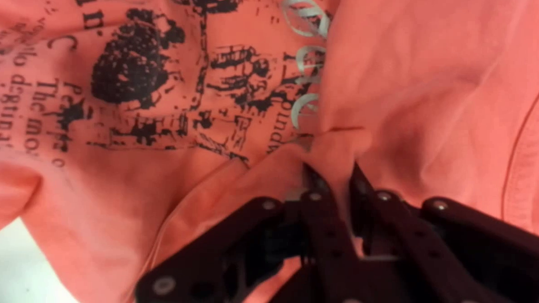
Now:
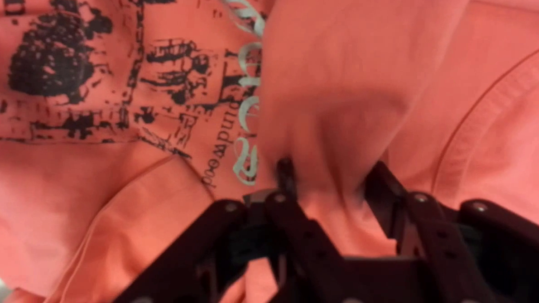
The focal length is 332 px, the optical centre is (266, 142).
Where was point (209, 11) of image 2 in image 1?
[267, 17]
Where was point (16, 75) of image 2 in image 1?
[97, 84]
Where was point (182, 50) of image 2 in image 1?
[243, 56]
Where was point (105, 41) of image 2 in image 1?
[179, 50]
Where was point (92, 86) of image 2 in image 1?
[164, 92]
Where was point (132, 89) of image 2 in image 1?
[200, 94]
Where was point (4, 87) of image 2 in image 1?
[89, 94]
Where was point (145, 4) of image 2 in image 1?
[208, 14]
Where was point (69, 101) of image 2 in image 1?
[140, 106]
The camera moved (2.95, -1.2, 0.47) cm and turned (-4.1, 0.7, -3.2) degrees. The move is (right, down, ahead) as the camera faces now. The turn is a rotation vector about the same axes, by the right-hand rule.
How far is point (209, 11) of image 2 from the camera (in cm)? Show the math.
In image 1: (267, 17)
Lens distortion: small
Corrected for the turn = (267, 17) rotated by (4.1, -0.7, 3.2) degrees = (271, -11)
Disparity in x = 271 − 209 = 62 px
Pixels from centre = 271 − 266 = 5 px
Depth = (focal length × move right − pixels from centre × move ahead) / disparity = (332 × 2.95 − 5 × 0.47) / 62 = (979.4 − 2.35) / 62 = 977.05 / 62 = 15.8 cm
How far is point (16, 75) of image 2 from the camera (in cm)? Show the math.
In image 1: (97, 84)
Lens distortion: small
Corrected for the turn = (97, 84) rotated by (4.1, -0.7, 3.2) degrees = (93, 49)
Disparity in x = 93 − 16 = 77 px
Pixels from centre = 93 − 266 = -173 px
Depth = (focal length × move right − pixels from centre × move ahead) / disparity = (332 × 2.95 − (-173) × 0.47) / 77 = (979.4 − (-81.31)) / 77 = 1060.71 / 77 = 13.8 cm
